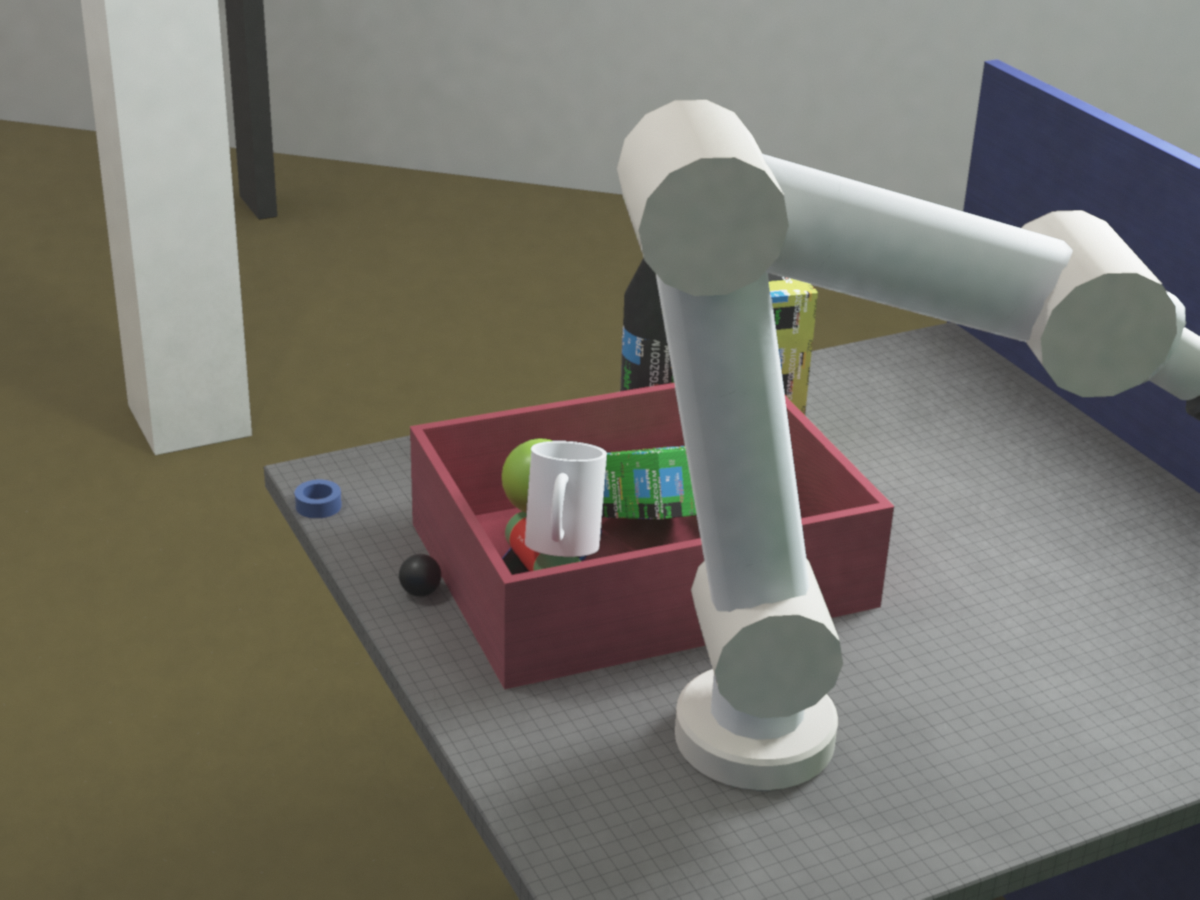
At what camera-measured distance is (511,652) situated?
1.65 m

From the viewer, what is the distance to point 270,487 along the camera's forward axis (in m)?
2.00

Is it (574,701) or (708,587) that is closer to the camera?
(708,587)

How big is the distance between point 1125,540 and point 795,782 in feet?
1.87

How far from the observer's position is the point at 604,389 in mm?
3800

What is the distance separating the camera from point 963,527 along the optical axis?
193.7cm

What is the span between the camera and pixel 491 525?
6.256 feet

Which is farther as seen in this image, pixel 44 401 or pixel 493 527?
pixel 44 401

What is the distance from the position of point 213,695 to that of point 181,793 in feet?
0.77

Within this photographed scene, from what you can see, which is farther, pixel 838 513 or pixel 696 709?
pixel 838 513

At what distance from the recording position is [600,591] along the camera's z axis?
5.435ft

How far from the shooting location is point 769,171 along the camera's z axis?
1308 mm

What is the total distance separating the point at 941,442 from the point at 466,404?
1767mm

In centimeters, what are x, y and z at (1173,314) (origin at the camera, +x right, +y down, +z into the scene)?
(44.4, -10.5, 138.7)

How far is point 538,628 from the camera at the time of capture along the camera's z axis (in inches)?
64.98

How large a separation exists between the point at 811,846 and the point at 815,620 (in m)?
0.19

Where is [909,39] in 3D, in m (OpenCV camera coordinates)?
(0.751, -0.996, 4.353)
